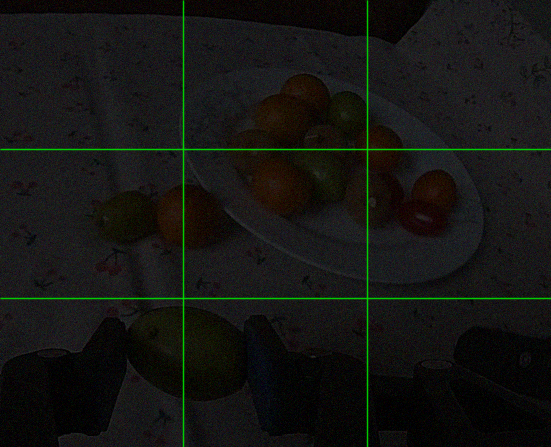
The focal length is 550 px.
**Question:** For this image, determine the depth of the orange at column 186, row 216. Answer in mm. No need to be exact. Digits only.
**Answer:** 259

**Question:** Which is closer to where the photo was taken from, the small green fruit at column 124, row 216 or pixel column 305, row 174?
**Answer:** small green fruit at column 124, row 216

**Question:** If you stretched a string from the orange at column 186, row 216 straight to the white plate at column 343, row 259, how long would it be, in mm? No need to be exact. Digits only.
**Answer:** 84

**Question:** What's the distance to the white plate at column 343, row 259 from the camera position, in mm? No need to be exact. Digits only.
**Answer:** 282

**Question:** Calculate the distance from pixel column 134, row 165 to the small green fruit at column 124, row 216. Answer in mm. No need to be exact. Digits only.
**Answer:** 60

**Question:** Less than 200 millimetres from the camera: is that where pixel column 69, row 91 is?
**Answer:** No

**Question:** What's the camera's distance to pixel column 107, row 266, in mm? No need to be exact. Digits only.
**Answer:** 249

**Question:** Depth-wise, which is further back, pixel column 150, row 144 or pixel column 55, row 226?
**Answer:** pixel column 150, row 144

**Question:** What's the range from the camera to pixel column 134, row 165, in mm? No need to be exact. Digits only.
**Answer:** 304

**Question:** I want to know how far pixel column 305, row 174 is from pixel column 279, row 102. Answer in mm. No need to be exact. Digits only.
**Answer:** 63

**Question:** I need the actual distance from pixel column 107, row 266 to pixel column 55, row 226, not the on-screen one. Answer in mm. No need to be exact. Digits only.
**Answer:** 36

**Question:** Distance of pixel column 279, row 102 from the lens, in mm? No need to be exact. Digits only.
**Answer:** 335

